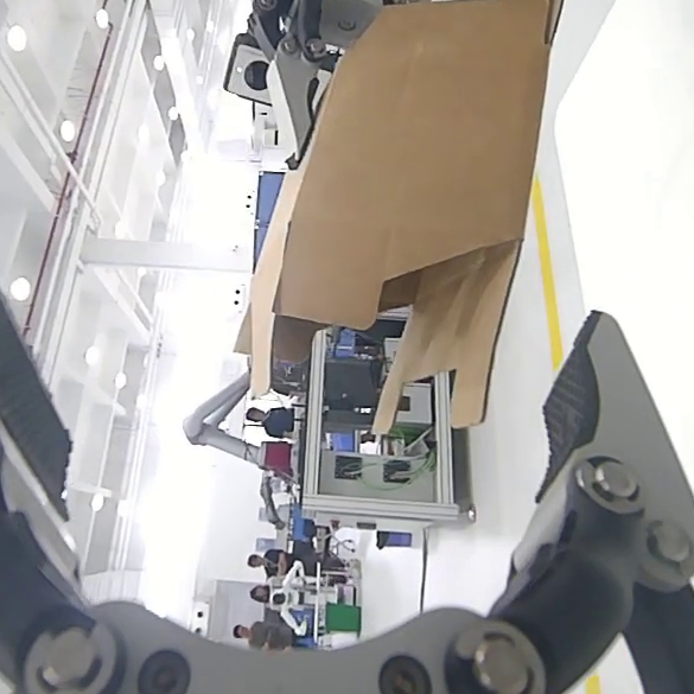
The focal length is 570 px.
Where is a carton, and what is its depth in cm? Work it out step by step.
Position in the image: (428, 148)
Edges: (314, 130), (533, 179)
Apparent span = sqrt((533 - 314)^2 + (179 - 130)^2) = 224 px
True span ≈ 8.0 cm
Depth = focal length * true span / apparent span = 570 * 8.0 / 224 = 20.4 cm
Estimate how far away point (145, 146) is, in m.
7.49
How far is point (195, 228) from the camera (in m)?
7.38
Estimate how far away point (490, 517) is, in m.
2.63
